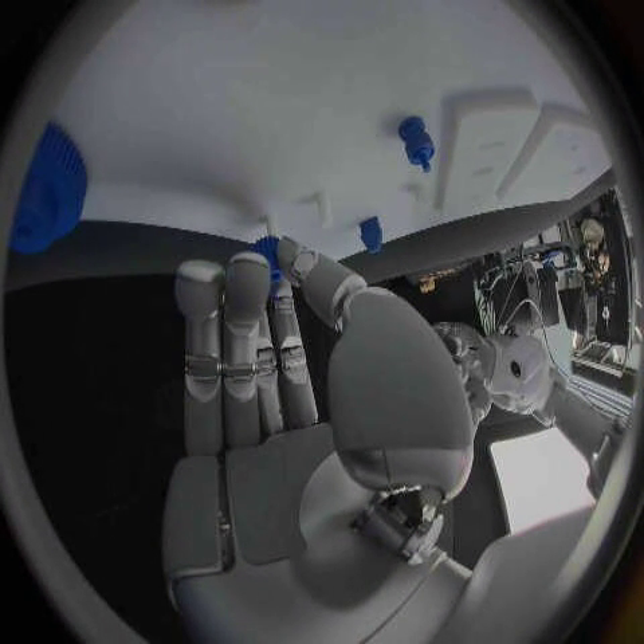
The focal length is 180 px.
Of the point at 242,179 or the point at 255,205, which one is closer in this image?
the point at 242,179

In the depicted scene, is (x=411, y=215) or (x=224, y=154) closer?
(x=224, y=154)

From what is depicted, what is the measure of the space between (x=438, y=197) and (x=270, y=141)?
0.476 ft

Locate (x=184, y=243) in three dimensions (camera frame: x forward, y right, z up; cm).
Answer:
(13.3, -12.0, 5.7)

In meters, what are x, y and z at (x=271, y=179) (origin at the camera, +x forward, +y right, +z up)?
(0.086, -0.025, 0.063)

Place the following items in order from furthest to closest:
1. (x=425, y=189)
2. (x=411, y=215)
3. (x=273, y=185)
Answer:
(x=411, y=215), (x=425, y=189), (x=273, y=185)

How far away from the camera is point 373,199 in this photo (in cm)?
12.6

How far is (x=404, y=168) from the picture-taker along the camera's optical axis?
3.62 inches

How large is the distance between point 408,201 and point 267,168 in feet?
0.396

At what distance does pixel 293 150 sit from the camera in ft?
0.234

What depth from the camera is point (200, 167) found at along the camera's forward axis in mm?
62

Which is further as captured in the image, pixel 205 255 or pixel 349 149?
pixel 205 255

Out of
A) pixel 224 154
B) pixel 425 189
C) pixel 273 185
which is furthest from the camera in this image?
pixel 425 189

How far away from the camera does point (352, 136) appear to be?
0.222ft

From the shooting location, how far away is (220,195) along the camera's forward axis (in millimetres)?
85

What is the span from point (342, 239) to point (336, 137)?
0.131 meters

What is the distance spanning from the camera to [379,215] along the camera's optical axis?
0.153 meters

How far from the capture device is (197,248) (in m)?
0.151

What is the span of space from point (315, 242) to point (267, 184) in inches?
4.05

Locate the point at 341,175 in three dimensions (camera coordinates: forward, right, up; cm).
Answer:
(9.5, 1.5, 7.1)

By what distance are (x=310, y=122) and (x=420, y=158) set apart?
5.1cm

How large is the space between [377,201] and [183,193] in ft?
0.447

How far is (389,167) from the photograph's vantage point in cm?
9.1
